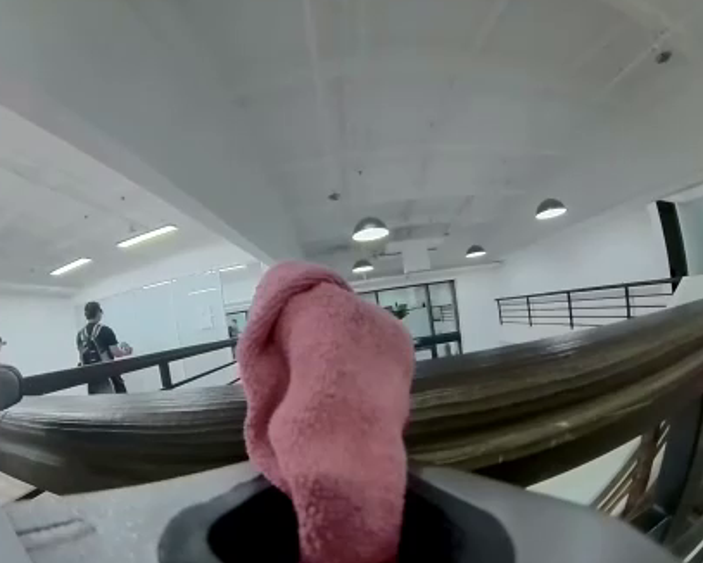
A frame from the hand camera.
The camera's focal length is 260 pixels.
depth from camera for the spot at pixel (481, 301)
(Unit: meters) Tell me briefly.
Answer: From the viewpoint of this photo, the spot at pixel (481, 301) is 7.545m away.
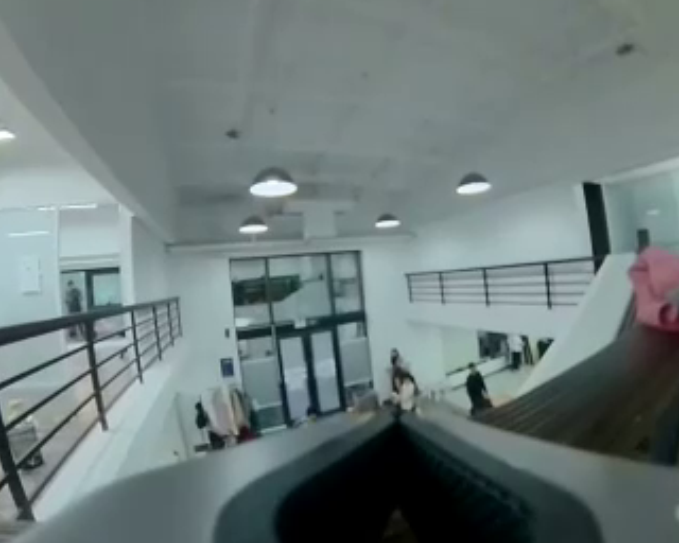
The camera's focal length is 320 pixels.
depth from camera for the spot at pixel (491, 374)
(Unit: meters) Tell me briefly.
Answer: From the viewpoint of this photo, the spot at pixel (491, 374) is 8.051m away.
